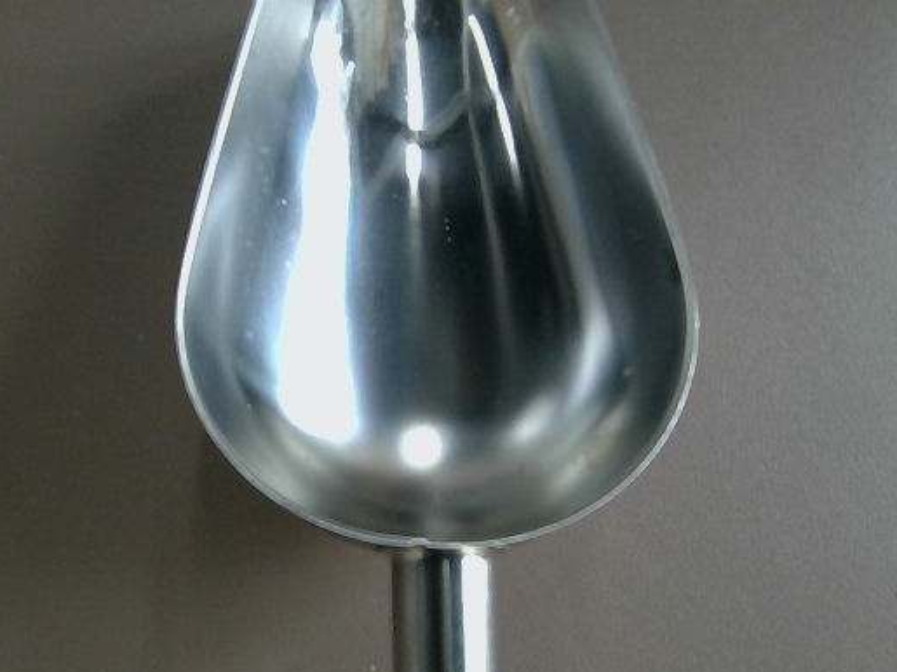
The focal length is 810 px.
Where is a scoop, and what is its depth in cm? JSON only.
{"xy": [499, 387], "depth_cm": 15.8}
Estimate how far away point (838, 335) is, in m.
0.196
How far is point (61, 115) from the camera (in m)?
0.206
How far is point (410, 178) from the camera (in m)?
0.168
